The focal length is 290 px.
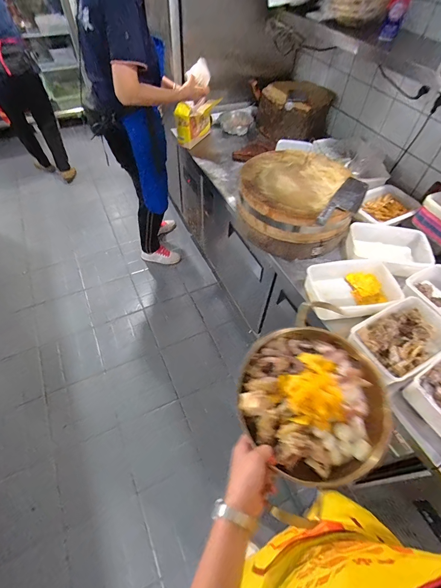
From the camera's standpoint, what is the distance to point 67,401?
144.5 cm

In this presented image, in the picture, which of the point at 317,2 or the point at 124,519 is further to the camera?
the point at 124,519

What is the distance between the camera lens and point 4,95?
6.908 ft

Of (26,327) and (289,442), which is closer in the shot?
(289,442)

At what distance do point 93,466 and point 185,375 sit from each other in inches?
22.15

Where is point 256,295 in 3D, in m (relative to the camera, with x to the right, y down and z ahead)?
(0.180, 0.008, 1.472)

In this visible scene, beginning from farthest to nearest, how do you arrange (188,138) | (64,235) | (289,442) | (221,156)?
1. (64,235)
2. (221,156)
3. (188,138)
4. (289,442)

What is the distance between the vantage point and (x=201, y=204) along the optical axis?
1.617 metres

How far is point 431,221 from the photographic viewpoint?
3.305 ft

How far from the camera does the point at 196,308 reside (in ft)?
5.811

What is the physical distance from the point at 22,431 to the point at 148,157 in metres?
1.397

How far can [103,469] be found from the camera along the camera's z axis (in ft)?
4.258

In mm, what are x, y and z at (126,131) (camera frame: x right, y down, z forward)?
(-391, -676, 1220)

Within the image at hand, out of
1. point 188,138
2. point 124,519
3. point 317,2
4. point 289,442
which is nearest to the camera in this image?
point 289,442

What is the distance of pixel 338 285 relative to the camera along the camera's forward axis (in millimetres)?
946

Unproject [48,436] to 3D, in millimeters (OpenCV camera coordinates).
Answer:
(-794, 655, 1355)

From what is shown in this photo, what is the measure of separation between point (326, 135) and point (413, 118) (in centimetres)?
50.4

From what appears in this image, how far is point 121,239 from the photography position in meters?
2.011

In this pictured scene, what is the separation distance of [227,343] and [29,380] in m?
1.049

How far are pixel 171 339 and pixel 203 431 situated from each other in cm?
51.0

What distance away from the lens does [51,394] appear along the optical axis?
1.460m

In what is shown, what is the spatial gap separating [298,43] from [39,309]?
77.95 inches

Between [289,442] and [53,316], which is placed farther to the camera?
[53,316]
